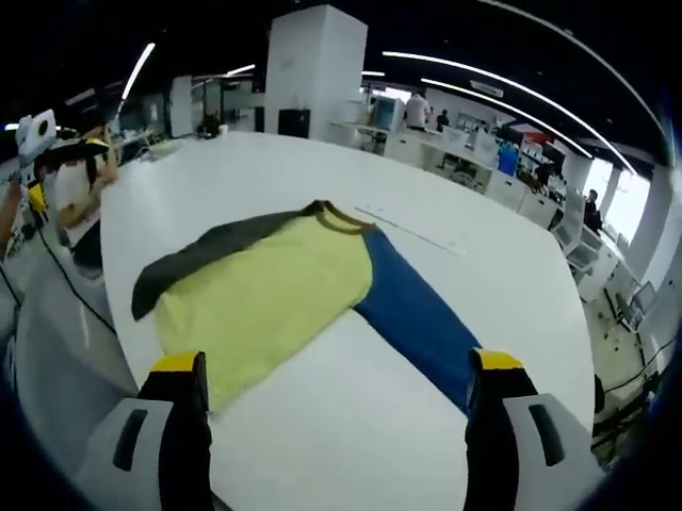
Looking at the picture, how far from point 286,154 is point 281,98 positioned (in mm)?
2477

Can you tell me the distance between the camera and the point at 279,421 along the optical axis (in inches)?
7.23

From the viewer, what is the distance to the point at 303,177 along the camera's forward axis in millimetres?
702

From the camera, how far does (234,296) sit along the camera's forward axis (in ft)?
0.986

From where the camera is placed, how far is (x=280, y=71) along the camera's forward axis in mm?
2314

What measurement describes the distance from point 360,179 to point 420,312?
54.3 cm

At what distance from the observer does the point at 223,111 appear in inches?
211.45

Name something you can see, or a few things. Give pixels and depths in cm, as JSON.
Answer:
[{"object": "white table", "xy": [512, 289], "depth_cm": 37.2}, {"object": "garment", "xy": [266, 289], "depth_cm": 32.0}]

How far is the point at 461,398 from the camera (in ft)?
0.680

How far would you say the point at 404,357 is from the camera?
0.259 metres

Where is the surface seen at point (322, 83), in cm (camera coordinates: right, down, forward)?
(-18.5, -219.2, 224.2)

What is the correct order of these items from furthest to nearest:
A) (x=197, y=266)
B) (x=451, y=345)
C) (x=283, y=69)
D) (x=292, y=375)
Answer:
(x=283, y=69) > (x=197, y=266) > (x=451, y=345) > (x=292, y=375)

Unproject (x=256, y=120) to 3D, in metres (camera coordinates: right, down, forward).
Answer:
(-1.353, -2.278, 3.123)

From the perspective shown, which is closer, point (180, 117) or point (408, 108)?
point (408, 108)

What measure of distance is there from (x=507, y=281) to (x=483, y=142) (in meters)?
2.078

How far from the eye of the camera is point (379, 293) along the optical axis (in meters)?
0.337

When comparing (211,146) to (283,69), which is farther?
(283,69)

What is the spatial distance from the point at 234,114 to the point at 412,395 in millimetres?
7896
